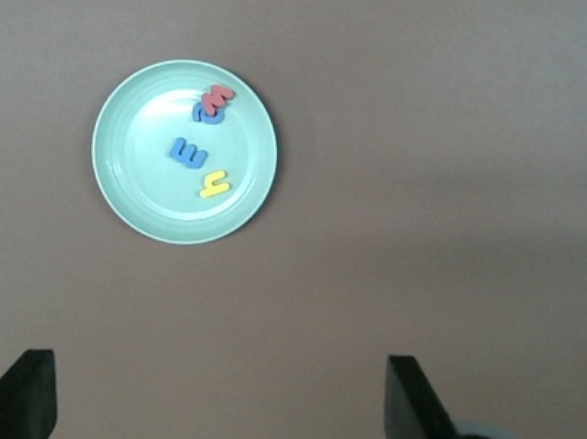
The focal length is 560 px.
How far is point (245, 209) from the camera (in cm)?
61.6
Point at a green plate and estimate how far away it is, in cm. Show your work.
Pixel: (151, 183)
Edge pixels: (184, 60), (184, 244)
Size in pixels = 244 - 60 = 184 px
True size ≈ 20.0 cm
Depth = focal length × true size / size in pixels = 560 × 20.0 / 184 = 60.9 cm
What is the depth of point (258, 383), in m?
0.663
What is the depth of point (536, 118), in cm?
62.1
